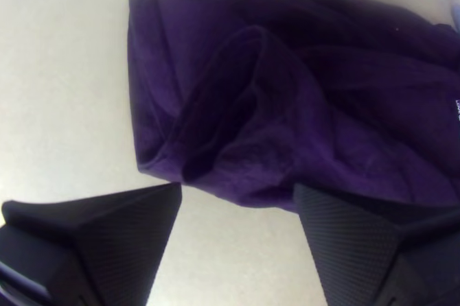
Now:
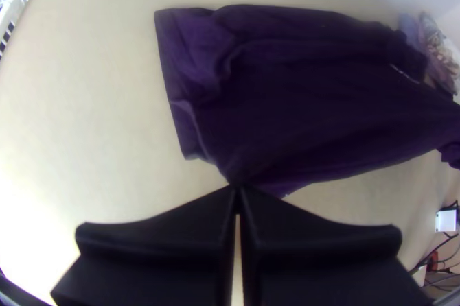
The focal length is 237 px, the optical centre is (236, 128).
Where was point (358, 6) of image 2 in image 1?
[420, 3]
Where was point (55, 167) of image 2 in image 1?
out of view
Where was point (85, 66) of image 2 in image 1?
hidden
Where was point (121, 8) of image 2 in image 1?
[68, 92]
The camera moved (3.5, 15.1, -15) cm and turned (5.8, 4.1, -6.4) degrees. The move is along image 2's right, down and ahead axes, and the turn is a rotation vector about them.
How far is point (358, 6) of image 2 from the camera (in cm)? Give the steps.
In image 1: (420, 3)
Lens distortion: too large to triangulate
Depth ≈ 49.9 cm
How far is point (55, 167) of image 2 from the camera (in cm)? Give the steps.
In image 1: out of view, so can't triangulate
Depth ≈ 21.4 cm
